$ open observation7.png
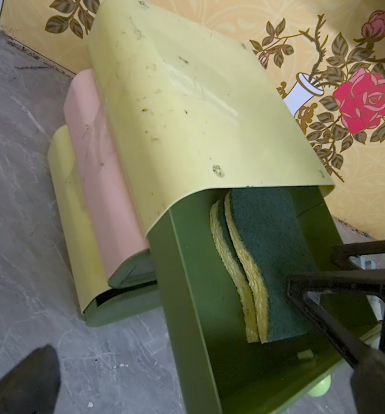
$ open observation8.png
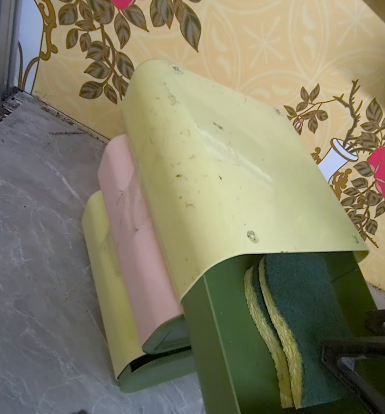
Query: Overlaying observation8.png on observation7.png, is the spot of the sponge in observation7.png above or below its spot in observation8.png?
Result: above
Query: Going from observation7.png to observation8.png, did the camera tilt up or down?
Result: up
